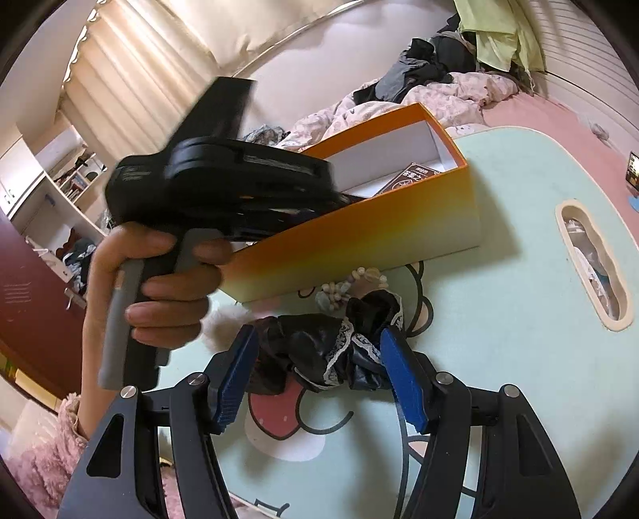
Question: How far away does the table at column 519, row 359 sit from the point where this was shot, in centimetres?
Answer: 8.8 centimetres

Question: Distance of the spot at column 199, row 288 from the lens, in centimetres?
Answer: 12.2 centimetres

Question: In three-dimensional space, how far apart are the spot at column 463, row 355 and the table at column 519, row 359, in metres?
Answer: 0.034 metres

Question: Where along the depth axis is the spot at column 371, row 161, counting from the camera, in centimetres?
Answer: 22.7 centimetres

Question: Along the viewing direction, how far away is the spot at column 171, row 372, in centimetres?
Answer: 26.8 centimetres

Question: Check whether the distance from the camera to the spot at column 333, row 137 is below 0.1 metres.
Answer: no

